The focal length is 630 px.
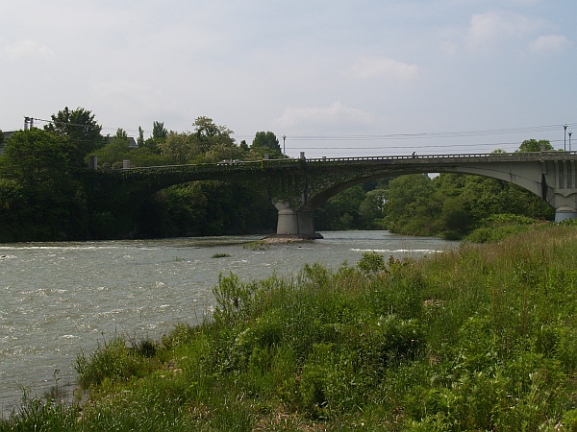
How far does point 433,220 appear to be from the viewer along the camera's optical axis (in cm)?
7819

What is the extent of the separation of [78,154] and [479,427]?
78805 mm

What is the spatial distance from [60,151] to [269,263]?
42893 mm

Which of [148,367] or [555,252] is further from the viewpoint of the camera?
[555,252]

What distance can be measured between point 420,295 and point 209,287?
38.5 ft

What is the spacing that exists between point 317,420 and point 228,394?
1.21 meters

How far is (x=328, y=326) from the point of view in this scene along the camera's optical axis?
9.48 metres

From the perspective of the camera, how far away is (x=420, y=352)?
856cm

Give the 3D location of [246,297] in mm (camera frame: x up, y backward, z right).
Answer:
(-1603, -12359, -825)

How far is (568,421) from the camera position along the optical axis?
5773mm

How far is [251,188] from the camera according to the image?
241 ft

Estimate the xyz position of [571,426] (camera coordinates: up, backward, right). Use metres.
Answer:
(-1.93, -5.73, 2.59)

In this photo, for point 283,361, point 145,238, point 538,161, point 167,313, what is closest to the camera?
point 283,361

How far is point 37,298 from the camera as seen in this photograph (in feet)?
65.5

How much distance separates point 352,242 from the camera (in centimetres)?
6016

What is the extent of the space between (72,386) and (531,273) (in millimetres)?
9210

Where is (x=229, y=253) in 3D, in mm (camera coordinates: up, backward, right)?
(-2572, -42438, -4005)

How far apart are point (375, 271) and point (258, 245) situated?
35.8 m

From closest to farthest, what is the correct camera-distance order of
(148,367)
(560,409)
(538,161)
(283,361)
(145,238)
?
(560,409) → (283,361) → (148,367) → (538,161) → (145,238)

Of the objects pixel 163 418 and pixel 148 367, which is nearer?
pixel 163 418

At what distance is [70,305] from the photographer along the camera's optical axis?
717 inches

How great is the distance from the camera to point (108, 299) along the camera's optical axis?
19531 millimetres

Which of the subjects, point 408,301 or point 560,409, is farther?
point 408,301
